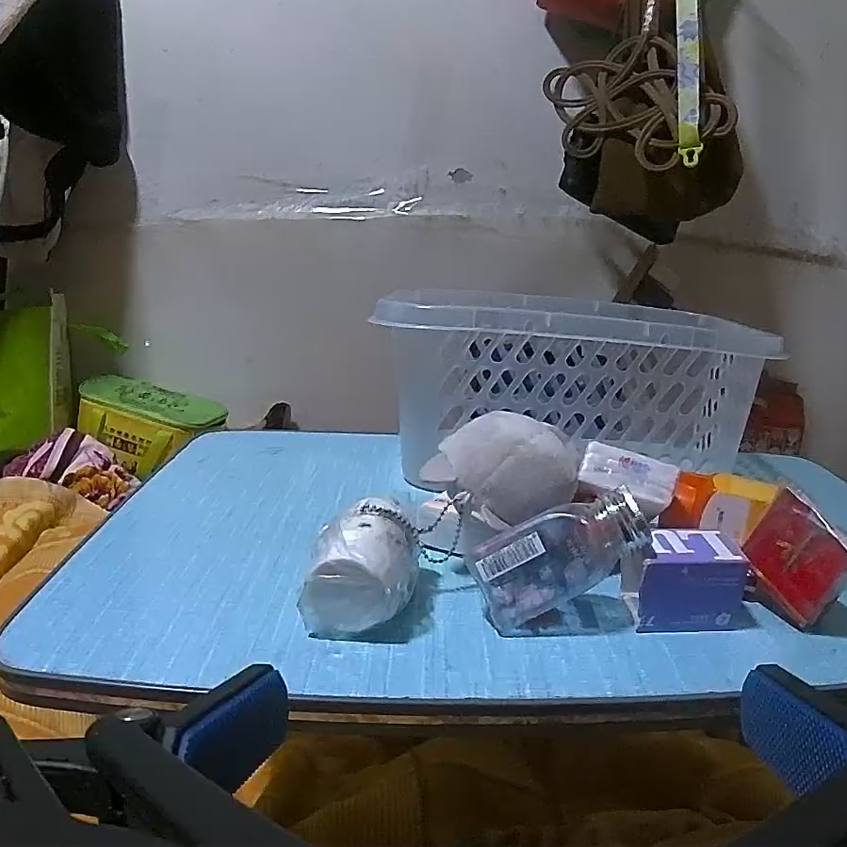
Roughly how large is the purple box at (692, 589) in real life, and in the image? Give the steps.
True size ≈ 4.7 cm
Opposite edges: (692, 530), (692, 631)
Size in the image = 631 - 530 = 101 px
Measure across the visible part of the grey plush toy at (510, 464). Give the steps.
True size ≈ 5.3 cm
Opposite edges: (478, 509), (541, 422)
Size in the image = √((541 - 478)² + (509 - 422)²) = 107 px
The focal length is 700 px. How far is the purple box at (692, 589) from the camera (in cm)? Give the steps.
Depth = focal length × true size / size in the image = 700 × 4.7 / 101 = 32.6 cm
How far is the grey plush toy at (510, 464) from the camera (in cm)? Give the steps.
Depth = focal length × true size / size in the image = 700 × 5.3 / 107 = 34.7 cm
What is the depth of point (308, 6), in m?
0.964
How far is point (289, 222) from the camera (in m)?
1.103
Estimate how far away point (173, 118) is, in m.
1.017
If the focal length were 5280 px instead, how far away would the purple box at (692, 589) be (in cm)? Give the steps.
Depth = focal length × true size / size in the image = 5280 × 4.7 / 101 = 245.7 cm
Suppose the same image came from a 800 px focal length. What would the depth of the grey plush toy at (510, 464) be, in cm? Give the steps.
Depth = focal length × true size / size in the image = 800 × 5.3 / 107 = 39.6 cm
